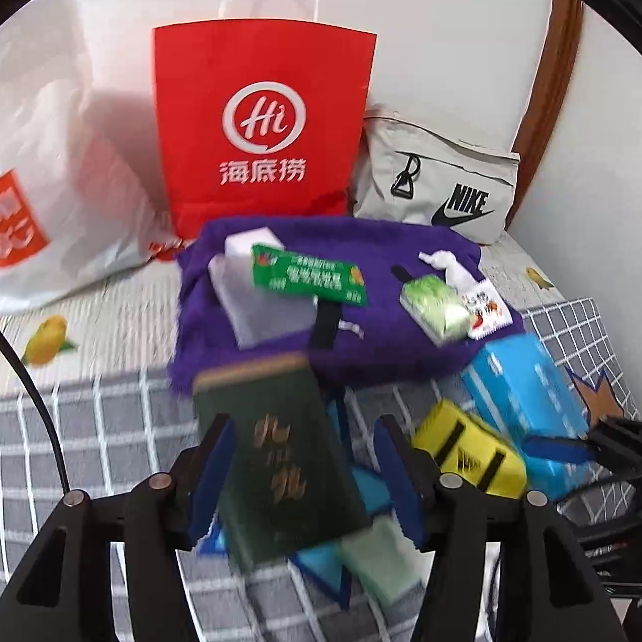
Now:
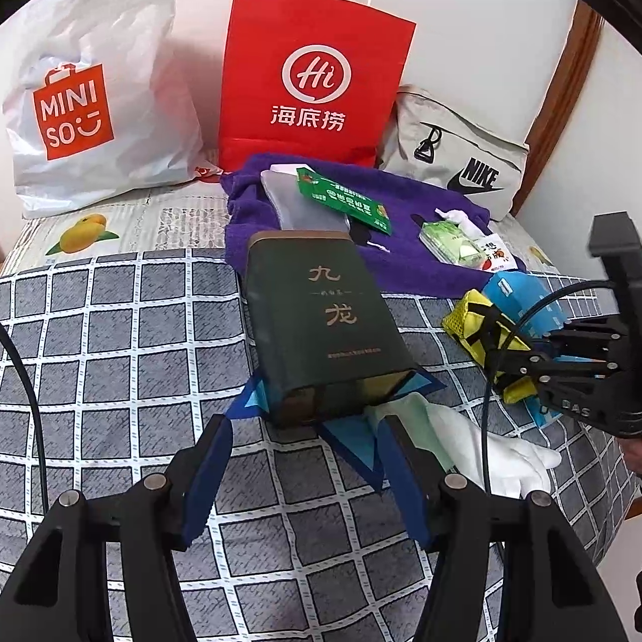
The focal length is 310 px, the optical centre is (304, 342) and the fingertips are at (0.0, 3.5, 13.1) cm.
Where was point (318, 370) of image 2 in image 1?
[265, 550]
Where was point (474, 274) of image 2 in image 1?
[461, 348]
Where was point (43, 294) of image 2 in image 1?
[18, 427]
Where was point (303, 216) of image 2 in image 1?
[262, 308]
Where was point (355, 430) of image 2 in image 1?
[325, 557]
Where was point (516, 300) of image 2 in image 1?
[507, 382]
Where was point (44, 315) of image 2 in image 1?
[24, 450]
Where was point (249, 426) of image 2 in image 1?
[219, 564]
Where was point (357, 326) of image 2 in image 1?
[306, 498]
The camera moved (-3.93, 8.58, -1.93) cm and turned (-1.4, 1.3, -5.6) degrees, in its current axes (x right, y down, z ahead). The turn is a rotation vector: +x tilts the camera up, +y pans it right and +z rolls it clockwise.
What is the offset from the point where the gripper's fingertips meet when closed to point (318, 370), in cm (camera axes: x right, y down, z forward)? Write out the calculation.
Same point in image 1: (265, 550)
Lens distortion: too large to triangulate
Depth ≈ 15.1 cm
Right of the camera = (x - centre x) · depth / focal length = (318 - 304) · 15.1 / 310 = 0.7 cm
Down from the camera = (y - centre y) · depth / focal length = (370 - 342) · 15.1 / 310 = 1.4 cm
Offset = (right, down, depth) - fingertips = (0.7, 1.4, 15.1) - (0.0, 3.5, 13.1) = (0.7, -2.1, 2.0) cm
Between the fingers? no
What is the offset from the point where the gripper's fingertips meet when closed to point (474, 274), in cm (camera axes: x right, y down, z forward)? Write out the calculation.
Same point in image 1: (461, 348)
Lens distortion: too large to triangulate
Depth ≈ 27.9 cm
Right of the camera ≈ 17.6 cm
Down from the camera ≈ -7.1 cm
Offset = (right, down, depth) - fingertips = (17.6, -7.1, 27.9) - (0.0, 3.5, 13.1) = (17.6, -10.6, 14.8) cm
Between the fingers? no
